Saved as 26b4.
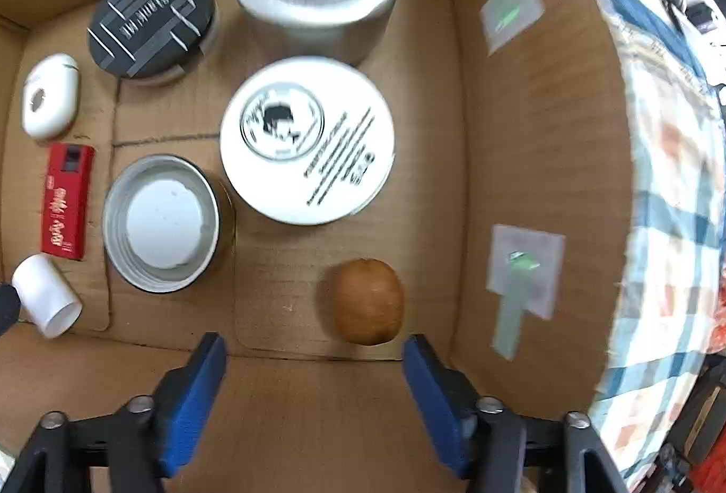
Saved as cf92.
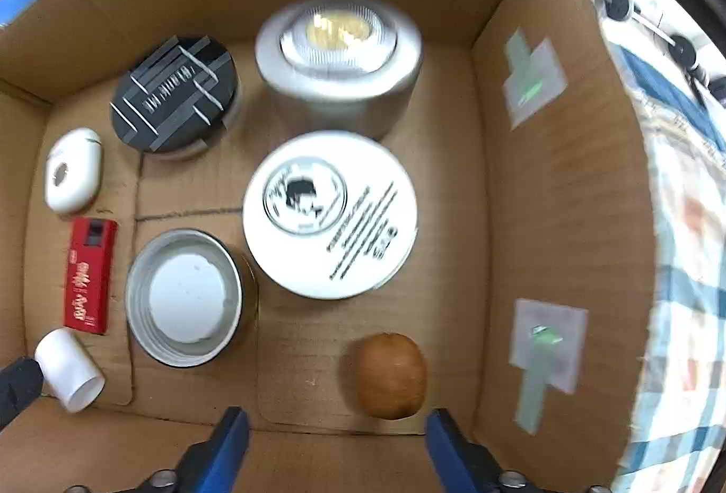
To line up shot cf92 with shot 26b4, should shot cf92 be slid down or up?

Up

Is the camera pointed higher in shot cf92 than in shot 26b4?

Yes

